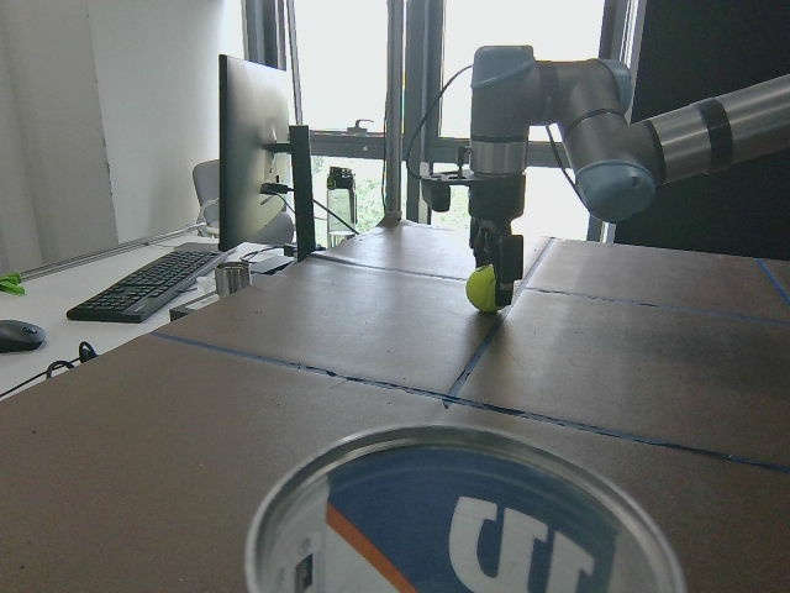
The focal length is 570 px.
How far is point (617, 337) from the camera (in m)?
0.747
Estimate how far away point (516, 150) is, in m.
0.708
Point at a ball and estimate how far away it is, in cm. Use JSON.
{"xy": [482, 284], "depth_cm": 79.7}
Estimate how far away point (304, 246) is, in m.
1.220
